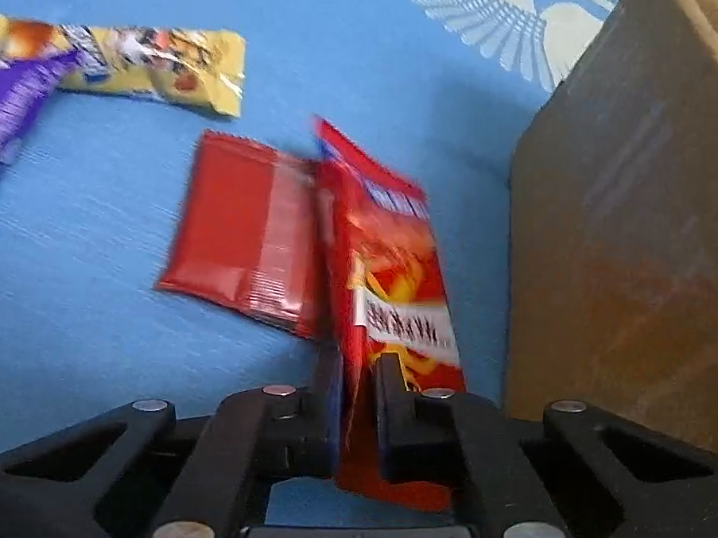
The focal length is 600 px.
**Question:** If a person carried the open cardboard box @ <699, 249> to the yellow packet @ <159, 65>, would they be moving it farther from the camera or closer to the camera?
**Answer:** farther

**Question:** Compared to the plain red packet @ <247, 240>, does the open cardboard box @ <699, 249> lie to the left or the right in this wrist-camera image?
**Answer:** right

**Question:** what sideways direction should the yellow packet @ <159, 65> move in to be centred in the image horizontally?
**Answer:** right

**Question:** depth relative to the camera, the open cardboard box @ <699, 249> vs the plain red packet @ <247, 240>: farther or closer?
**Answer:** closer

**Question:** In terms of width, is the plain red packet @ <247, 240> smaller than 20 mm?
**Answer:** no

